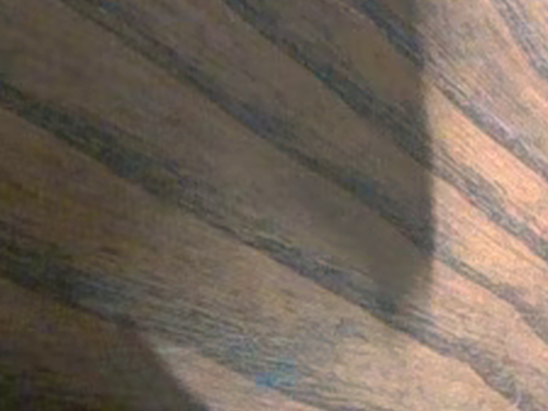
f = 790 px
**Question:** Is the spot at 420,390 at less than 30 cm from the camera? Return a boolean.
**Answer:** true

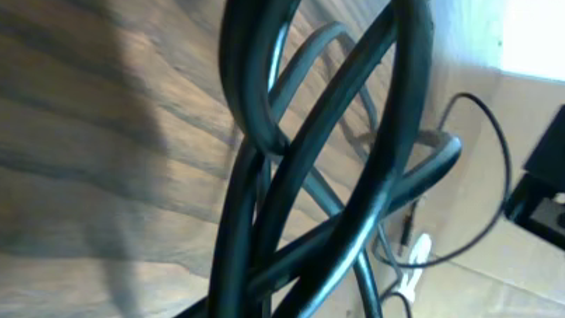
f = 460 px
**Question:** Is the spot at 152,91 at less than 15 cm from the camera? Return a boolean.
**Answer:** true

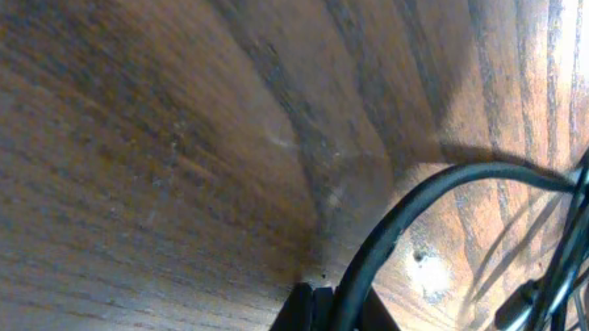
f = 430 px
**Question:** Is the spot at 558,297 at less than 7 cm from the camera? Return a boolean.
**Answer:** false

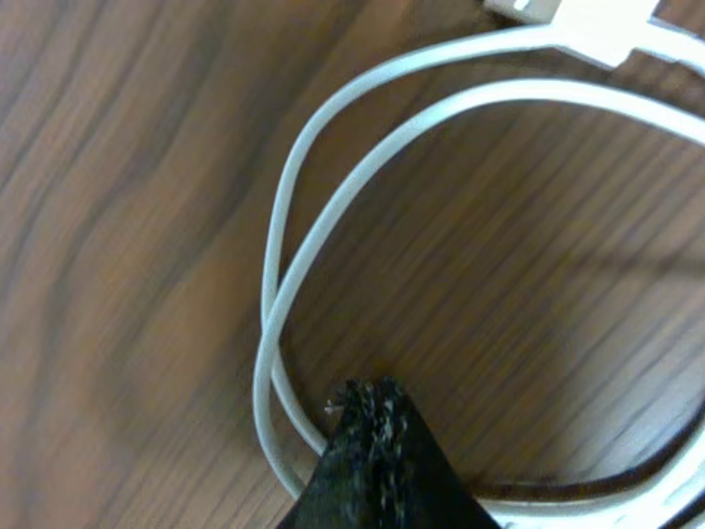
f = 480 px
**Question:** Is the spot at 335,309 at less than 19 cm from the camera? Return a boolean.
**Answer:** true

